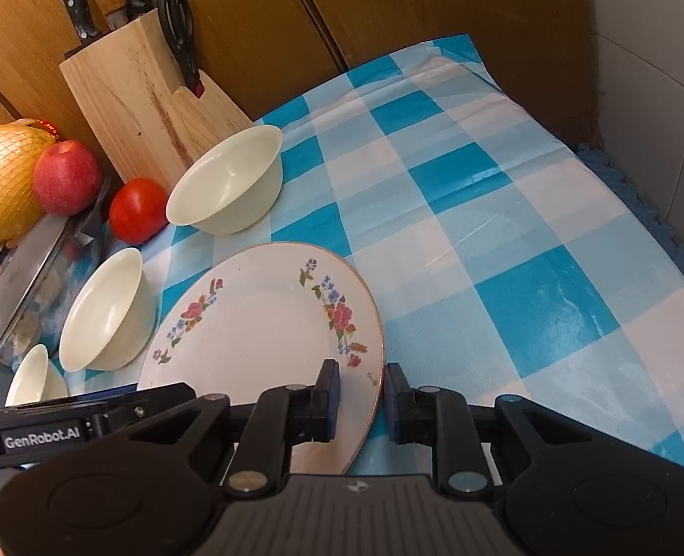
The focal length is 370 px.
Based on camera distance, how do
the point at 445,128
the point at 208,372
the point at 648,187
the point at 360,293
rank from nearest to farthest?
the point at 360,293, the point at 208,372, the point at 445,128, the point at 648,187

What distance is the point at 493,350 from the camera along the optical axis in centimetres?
16.3

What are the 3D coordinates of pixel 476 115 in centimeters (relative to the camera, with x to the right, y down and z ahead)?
(10.8, -13.3, 27.1)

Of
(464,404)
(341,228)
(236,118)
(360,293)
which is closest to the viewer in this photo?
(464,404)

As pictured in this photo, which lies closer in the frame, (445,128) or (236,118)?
(445,128)

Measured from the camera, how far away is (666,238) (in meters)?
0.404

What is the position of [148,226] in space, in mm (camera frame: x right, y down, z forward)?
(-201, -54, 350)

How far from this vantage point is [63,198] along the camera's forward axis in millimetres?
298

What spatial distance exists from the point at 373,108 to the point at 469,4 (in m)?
0.206

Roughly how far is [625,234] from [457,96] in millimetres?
201

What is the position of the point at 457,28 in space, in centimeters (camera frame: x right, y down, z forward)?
(13.7, -30.5, 36.8)

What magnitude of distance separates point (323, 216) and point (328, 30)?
0.252m

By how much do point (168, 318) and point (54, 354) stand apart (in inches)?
10.52

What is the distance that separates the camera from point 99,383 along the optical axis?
0.274m

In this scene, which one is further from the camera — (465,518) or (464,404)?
(464,404)

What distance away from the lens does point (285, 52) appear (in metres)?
0.371

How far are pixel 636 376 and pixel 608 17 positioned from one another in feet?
1.668

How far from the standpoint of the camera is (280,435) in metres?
0.072

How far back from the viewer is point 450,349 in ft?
0.565

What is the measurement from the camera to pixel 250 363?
0.621ft

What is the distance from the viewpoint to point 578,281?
0.529ft

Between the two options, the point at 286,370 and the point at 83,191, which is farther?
the point at 83,191

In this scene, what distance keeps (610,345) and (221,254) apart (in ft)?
0.905
